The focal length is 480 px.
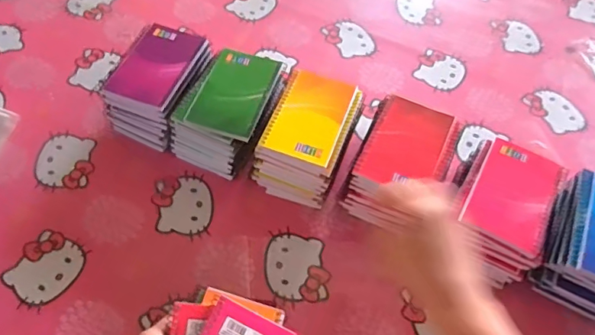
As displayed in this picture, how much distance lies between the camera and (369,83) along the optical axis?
719 mm

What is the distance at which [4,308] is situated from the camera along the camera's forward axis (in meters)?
0.481

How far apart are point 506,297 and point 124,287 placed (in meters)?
0.427

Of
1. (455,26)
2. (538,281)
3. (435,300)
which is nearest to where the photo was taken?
(435,300)

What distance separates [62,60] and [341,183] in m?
0.436

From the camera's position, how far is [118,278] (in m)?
0.516

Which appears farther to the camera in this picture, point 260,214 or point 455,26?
point 455,26

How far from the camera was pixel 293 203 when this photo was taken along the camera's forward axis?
59.0cm

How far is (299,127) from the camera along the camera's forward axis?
1.827 ft

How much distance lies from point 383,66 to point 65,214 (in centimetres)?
49.4

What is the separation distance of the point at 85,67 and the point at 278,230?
0.373m

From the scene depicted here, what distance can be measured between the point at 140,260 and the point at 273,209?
0.548 ft

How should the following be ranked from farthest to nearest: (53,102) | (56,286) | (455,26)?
(455,26), (53,102), (56,286)

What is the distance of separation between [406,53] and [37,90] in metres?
0.546

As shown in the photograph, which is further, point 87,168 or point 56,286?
point 87,168

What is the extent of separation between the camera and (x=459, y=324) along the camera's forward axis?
13.78 inches

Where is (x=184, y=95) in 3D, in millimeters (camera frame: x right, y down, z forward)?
(-138, -86, 579)

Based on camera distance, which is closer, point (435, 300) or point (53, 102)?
point (435, 300)

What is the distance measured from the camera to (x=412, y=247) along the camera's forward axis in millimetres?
378

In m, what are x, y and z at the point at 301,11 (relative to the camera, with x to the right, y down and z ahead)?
(0.005, -0.254, 0.795)

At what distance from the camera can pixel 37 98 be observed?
2.088 feet

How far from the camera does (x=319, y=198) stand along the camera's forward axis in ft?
1.915

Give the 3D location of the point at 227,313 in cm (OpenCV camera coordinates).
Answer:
(-6.7, 13.9, 45.1)
